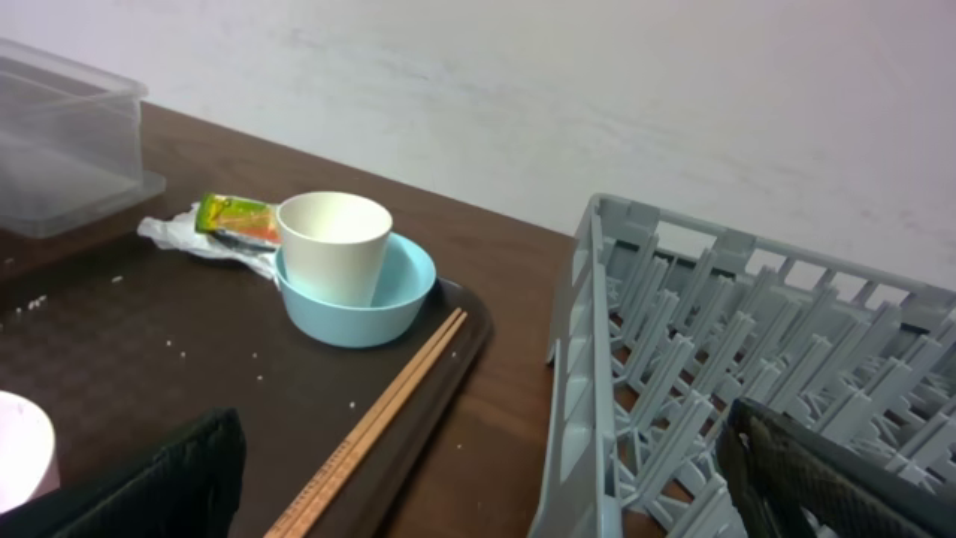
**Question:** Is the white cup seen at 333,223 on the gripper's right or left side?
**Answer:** For the white cup seen at 333,223, it's left.

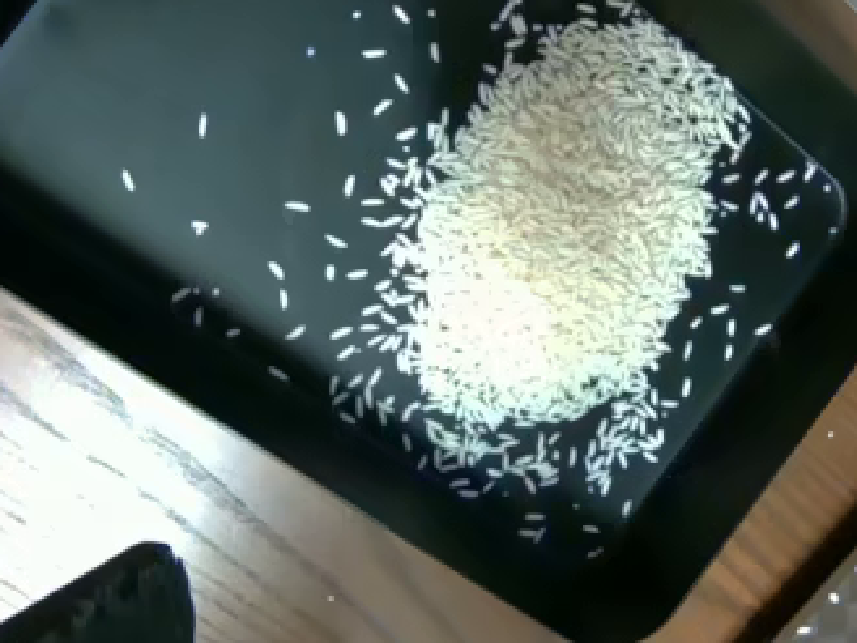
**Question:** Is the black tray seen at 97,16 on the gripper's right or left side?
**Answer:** For the black tray seen at 97,16, it's left.

